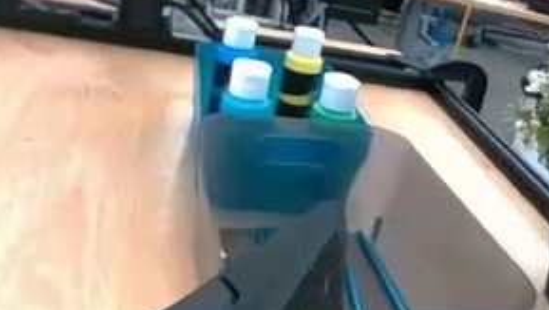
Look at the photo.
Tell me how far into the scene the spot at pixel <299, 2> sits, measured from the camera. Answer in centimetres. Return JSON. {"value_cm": 236.2}
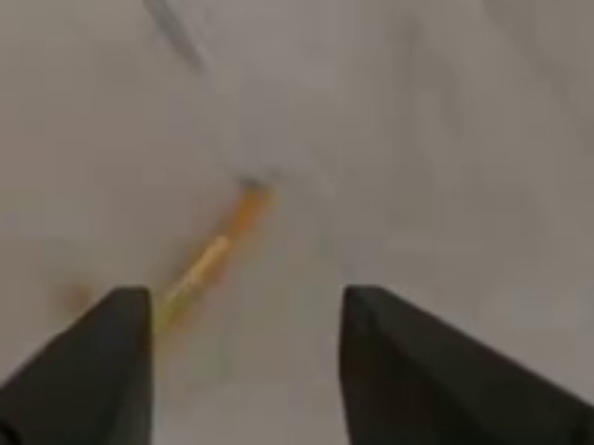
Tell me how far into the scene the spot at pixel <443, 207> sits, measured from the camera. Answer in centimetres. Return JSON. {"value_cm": 16.6}
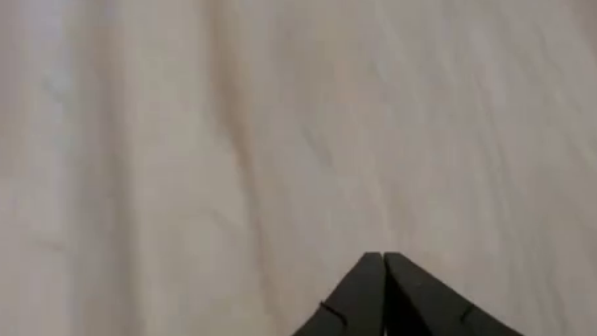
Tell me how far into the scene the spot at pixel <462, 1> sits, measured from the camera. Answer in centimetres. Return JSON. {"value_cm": 17.2}
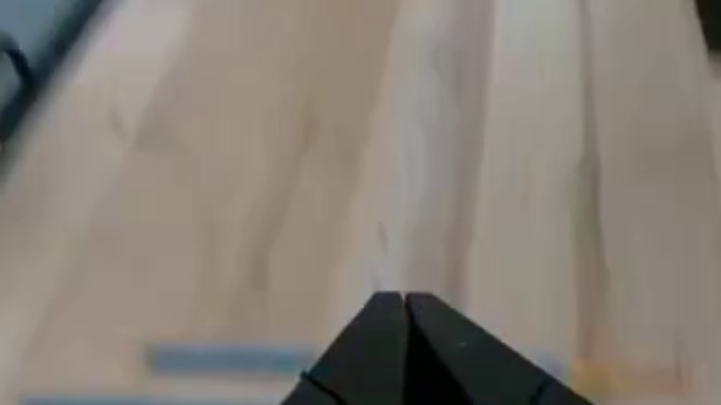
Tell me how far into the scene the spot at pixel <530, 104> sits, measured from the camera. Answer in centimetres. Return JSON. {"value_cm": 29.7}
